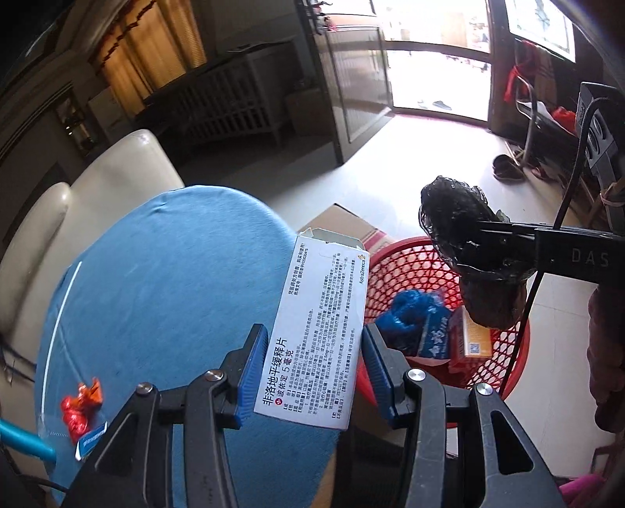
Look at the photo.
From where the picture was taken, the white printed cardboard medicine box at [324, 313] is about 118 mm away.
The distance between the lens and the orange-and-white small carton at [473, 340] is 243 mm.
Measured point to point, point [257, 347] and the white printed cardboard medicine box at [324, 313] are 38 mm apart.
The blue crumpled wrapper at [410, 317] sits 314 mm from the camera.
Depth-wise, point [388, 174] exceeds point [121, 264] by 893 mm.
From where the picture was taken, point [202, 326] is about 240 mm away.
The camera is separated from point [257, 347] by 98 mm.
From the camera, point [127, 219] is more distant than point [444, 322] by 162 mm.
